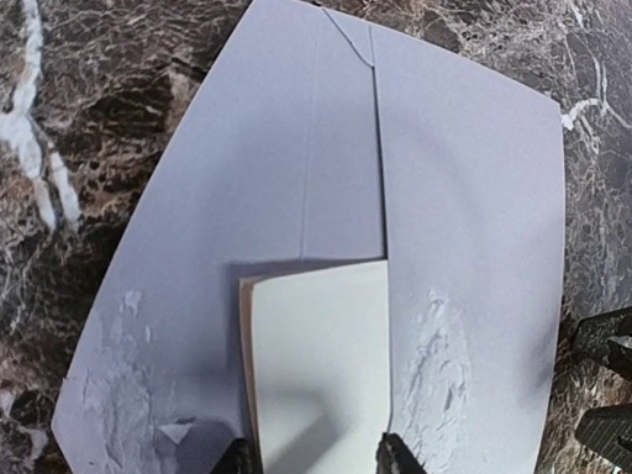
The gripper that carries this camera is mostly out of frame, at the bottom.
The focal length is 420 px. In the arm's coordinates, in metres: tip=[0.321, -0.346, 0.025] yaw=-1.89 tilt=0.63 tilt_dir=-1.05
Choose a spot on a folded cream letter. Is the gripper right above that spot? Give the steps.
Folded cream letter: pixel (317, 364)
Spot straight below the gripper: (305, 444)
Gap right in the picture ≈ 0.004 m
Gap up in the picture ≈ 0.021 m
Picture right, in the arm's axes = (cos(yaw), sin(yaw)) = (cos(-1.89), sin(-1.89)) = (-0.314, -0.949)
Picture up, in the arm's axes = (-sin(yaw), cos(yaw)) = (0.949, -0.314)
Move = gap right · picture right + gap up · picture up = 0.004 · (-0.314, -0.949) + 0.021 · (0.949, -0.314) = (0.019, -0.010) m
Target = tip + move = (0.321, -0.346) + (0.019, -0.010) = (0.340, -0.356) m
Distance to move = √(0.019² + (-0.010)²) = 0.021 m
Lined up (within 0.02 m)? 0.021 ≥ 0.02, so no
